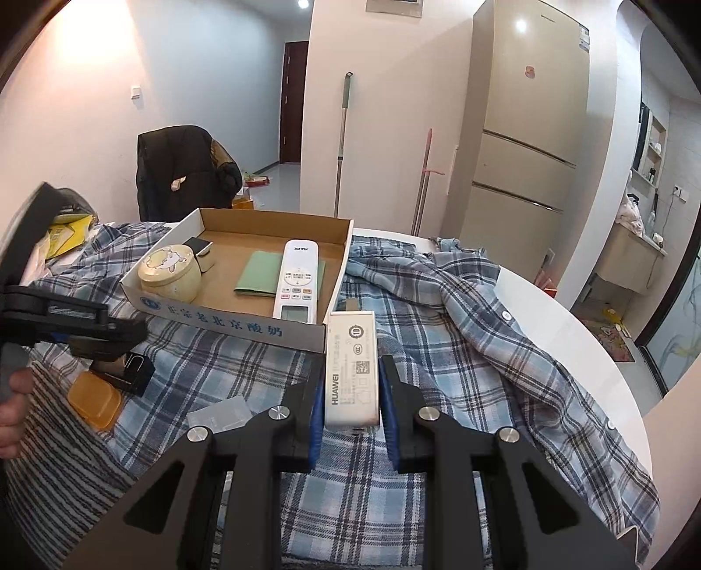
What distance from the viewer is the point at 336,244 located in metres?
0.363

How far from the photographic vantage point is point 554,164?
0.859 metres

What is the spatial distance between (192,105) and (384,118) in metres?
1.844

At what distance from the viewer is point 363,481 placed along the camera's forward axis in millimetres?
146

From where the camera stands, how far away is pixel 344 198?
5.424 feet

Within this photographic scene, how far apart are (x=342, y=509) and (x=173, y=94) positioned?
2656mm

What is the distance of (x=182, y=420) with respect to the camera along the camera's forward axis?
0.162m

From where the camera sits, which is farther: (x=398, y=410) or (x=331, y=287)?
(x=331, y=287)

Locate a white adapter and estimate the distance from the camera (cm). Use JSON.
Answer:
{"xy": [351, 371], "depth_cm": 10.0}

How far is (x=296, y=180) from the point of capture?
10.507ft

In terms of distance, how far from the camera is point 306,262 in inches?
11.72

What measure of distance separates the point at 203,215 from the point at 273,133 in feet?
13.454

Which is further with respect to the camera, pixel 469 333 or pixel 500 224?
pixel 500 224

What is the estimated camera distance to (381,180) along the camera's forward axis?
60.89 inches

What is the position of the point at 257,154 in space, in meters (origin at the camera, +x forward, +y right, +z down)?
(3.290, -1.300, -1.958)

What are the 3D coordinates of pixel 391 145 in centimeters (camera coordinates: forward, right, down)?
(140.6, 24.8, -86.8)

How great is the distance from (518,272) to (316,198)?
1.308 metres

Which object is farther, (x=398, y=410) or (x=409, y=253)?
(x=409, y=253)
